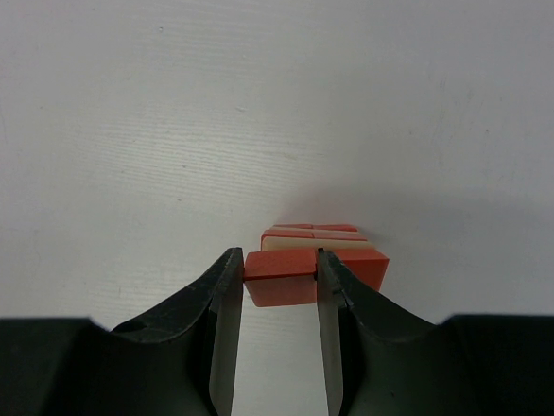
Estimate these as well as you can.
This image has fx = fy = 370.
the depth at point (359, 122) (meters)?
0.274

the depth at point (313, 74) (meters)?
0.274

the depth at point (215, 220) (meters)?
0.282

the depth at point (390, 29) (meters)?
0.270

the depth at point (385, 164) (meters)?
0.275

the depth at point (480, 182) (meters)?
0.272

